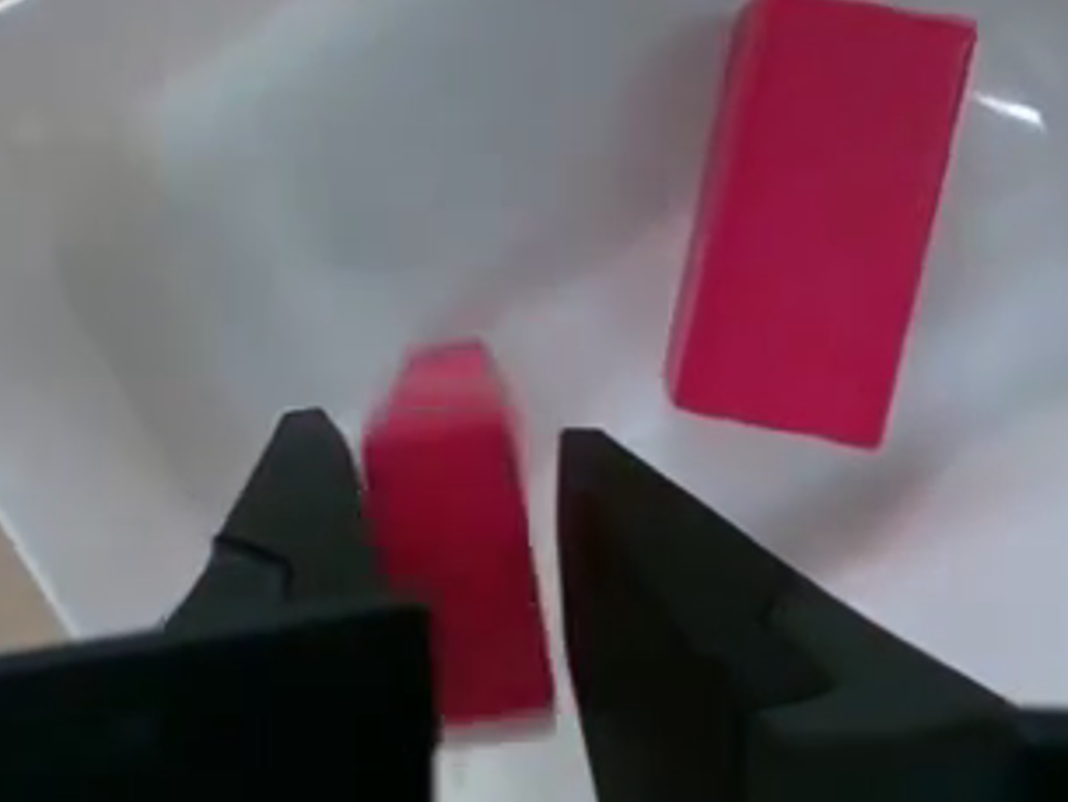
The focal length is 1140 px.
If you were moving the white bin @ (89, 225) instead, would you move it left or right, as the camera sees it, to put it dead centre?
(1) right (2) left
(1) right
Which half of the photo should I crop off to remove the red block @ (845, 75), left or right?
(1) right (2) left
(1) right
